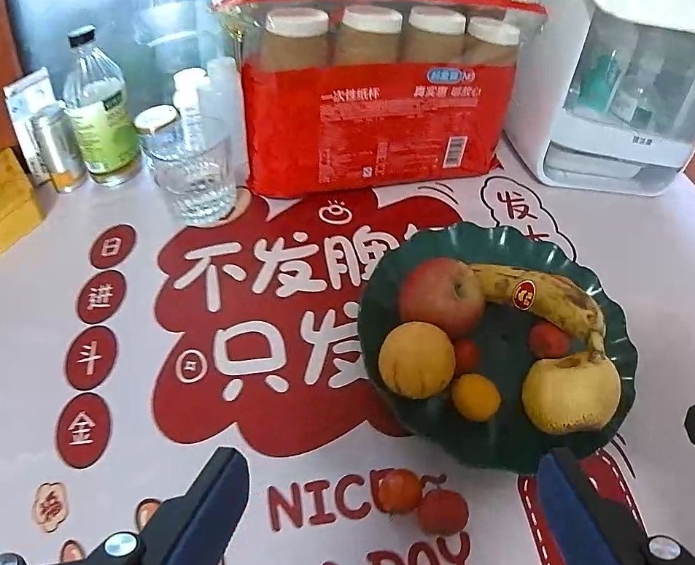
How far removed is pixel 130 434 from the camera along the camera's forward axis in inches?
11.70

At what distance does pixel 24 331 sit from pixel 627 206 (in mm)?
719

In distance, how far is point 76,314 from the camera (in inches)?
14.49

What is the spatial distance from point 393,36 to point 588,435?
14.69 inches

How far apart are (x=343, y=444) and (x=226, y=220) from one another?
10.35 inches

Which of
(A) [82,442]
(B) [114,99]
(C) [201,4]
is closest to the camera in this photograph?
(A) [82,442]

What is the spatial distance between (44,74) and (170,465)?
20.49 inches

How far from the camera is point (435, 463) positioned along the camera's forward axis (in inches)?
11.52

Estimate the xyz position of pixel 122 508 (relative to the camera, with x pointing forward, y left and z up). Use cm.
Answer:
(26.0, 16.5, -15.3)

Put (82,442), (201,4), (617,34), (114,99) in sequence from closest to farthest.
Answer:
(82,442)
(617,34)
(114,99)
(201,4)

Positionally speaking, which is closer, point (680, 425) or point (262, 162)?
point (680, 425)

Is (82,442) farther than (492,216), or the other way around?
(492,216)

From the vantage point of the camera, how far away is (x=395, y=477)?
266 millimetres

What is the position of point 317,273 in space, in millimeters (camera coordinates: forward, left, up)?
(405, 27, 8)

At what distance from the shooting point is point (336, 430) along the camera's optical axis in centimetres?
30.8

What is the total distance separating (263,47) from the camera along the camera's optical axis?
0.35 metres

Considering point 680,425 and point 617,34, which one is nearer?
point 680,425

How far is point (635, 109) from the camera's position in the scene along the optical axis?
0.42m

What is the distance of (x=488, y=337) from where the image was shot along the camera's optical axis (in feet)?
1.16

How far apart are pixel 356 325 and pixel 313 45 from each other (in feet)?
0.79

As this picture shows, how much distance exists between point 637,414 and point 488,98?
1.113 feet

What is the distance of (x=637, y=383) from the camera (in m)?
0.34

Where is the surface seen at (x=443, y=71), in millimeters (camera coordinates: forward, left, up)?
(388, -86, 204)
